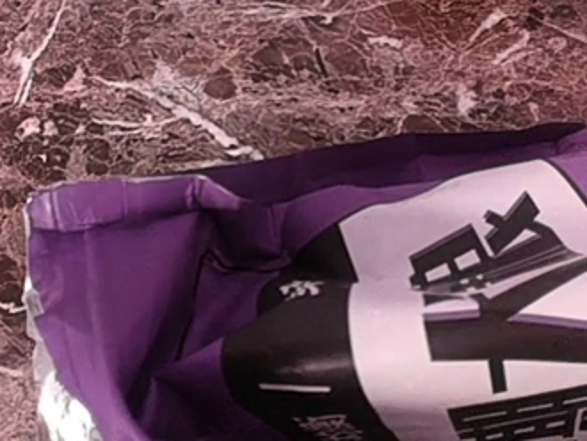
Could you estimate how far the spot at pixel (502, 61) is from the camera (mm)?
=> It's about 257 mm away.
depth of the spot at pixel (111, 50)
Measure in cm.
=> It's about 30.6 cm away.
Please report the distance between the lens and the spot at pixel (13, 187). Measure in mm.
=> Close to 299 mm.
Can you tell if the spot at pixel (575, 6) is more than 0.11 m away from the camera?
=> yes
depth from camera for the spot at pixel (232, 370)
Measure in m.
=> 0.094 m or so.
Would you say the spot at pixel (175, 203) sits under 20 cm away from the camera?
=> yes
